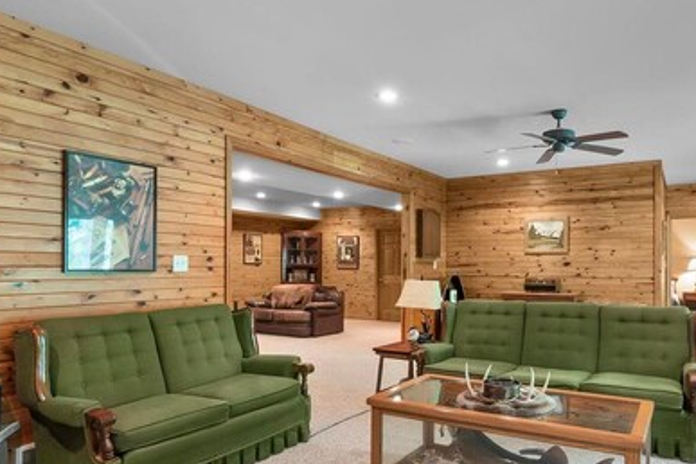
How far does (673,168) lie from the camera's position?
22.6ft

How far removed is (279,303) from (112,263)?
20.5 ft

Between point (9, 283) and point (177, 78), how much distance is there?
191 cm

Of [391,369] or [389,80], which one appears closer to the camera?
[389,80]

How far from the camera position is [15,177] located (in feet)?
11.3

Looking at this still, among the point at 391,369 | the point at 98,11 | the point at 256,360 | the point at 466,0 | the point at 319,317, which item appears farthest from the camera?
the point at 319,317

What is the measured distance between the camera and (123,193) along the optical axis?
12.8 ft

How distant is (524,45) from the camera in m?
3.30

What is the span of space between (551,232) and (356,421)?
484 cm

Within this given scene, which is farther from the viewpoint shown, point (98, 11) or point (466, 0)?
point (98, 11)

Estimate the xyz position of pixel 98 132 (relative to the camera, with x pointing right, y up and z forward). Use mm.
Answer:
(-1670, 674, 3833)

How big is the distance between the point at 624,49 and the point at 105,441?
3.91 meters

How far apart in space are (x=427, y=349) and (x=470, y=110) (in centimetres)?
233

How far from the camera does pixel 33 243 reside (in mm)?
3505

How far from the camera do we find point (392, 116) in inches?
199

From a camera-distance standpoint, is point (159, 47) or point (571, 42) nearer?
point (571, 42)

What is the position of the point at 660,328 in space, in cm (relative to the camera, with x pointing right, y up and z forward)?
(247, -76, 351)

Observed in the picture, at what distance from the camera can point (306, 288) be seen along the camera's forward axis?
994cm

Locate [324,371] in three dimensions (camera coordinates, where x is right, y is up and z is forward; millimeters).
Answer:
(-248, -1748, 6244)

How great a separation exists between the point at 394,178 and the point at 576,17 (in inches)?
171

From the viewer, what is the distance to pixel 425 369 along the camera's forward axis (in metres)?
4.05

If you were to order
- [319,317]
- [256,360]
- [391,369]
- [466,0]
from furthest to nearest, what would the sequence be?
[319,317]
[391,369]
[256,360]
[466,0]

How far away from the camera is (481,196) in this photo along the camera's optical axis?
26.7ft
